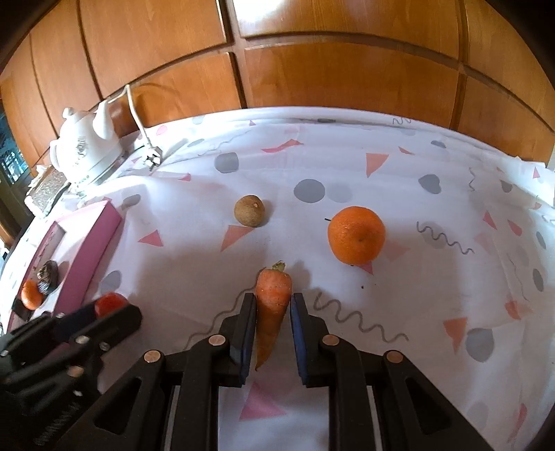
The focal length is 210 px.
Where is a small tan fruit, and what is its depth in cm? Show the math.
Location: (249, 210)
Edge pixels: (249, 195), (249, 226)
Span in the image = 226 − 195 = 31 px
Real span ≈ 2.6 cm
Depth = focal length × real span / span in the image = 210 × 2.6 / 31 = 17.6 cm
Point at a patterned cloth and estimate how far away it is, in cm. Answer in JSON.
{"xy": [451, 279], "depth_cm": 12.3}
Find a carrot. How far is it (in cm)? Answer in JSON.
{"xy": [274, 285], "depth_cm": 11.6}
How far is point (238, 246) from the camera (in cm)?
16.9
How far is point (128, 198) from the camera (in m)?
0.231
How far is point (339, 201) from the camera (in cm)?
18.8
